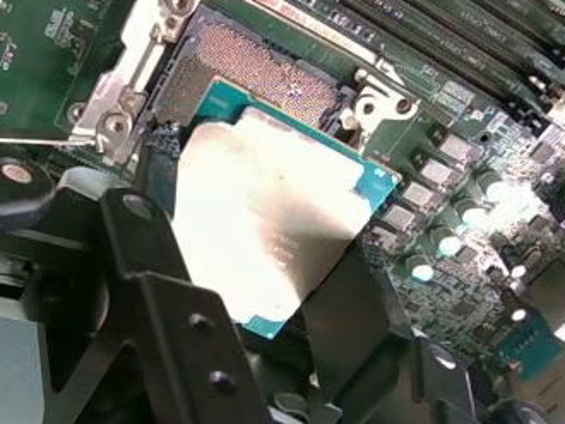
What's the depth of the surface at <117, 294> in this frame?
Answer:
0.093 m
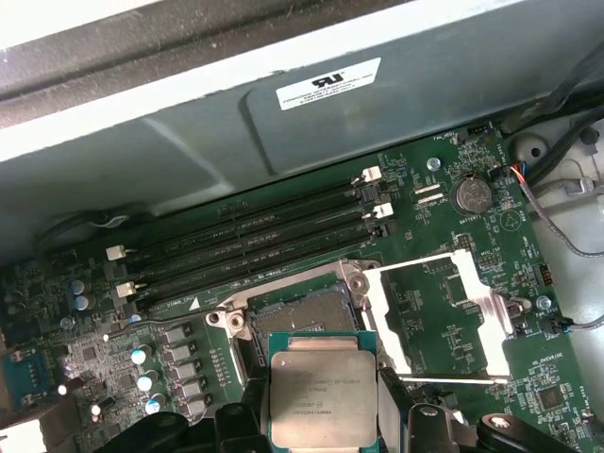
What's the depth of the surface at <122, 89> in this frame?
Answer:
0.066 m
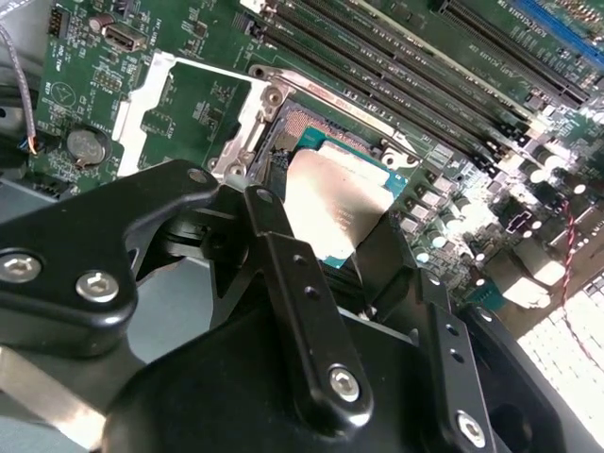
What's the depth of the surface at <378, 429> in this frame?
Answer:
0.066 m
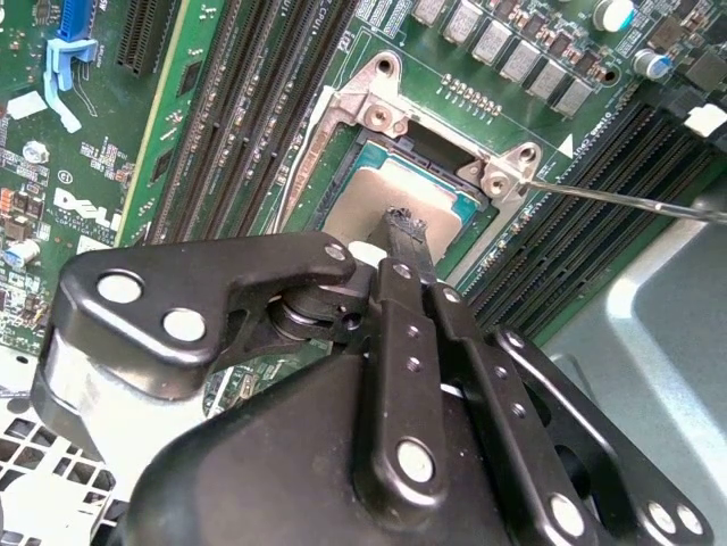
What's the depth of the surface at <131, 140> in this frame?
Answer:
0.152 m
